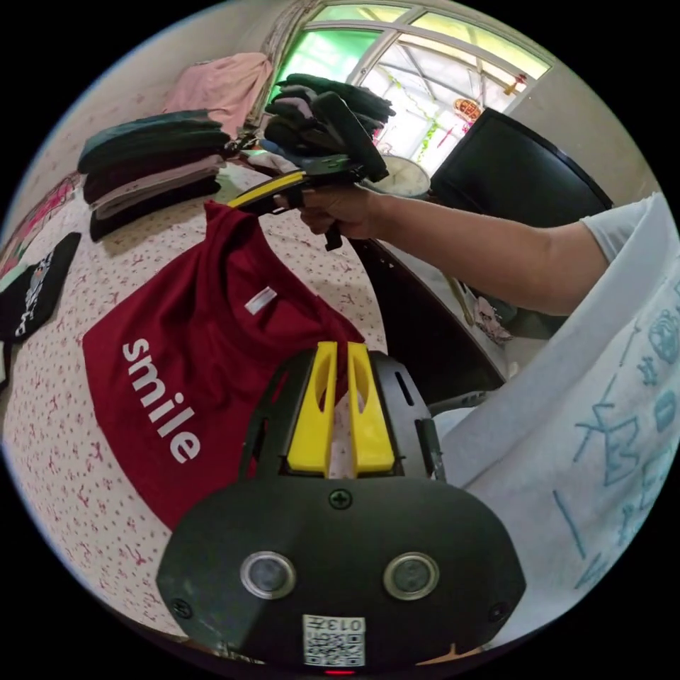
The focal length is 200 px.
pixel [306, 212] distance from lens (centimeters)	20
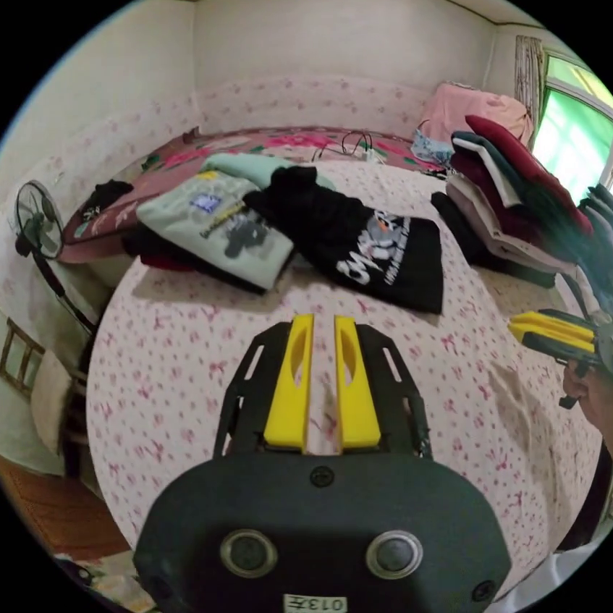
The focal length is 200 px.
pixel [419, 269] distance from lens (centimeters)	27
